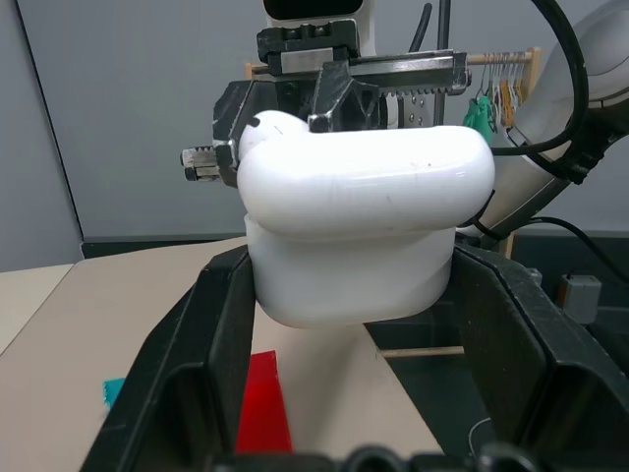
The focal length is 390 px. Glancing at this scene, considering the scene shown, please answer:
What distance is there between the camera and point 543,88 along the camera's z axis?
11.07 inches

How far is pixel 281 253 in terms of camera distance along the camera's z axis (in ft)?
0.278

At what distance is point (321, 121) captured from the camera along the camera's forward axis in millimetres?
90

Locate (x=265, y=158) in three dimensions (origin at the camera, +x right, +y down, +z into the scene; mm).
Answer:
(-9, -14, 68)

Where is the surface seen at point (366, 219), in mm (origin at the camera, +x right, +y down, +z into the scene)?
(9, -4, 71)

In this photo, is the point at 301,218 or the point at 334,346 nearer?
the point at 301,218

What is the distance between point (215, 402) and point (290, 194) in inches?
1.46

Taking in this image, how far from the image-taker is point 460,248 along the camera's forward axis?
0.303 ft

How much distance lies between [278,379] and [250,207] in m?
0.304

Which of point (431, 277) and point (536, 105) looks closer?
point (431, 277)

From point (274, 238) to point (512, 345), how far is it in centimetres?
4.9

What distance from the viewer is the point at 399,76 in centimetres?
12.8

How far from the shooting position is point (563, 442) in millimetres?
61

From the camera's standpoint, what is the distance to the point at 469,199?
0.072 meters

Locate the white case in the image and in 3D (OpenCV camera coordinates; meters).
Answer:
(364, 237), at (0.010, 0.000, 0.077)

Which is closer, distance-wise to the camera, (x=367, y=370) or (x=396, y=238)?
(x=396, y=238)

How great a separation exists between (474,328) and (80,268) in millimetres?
680

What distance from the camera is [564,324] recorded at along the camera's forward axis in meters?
0.063
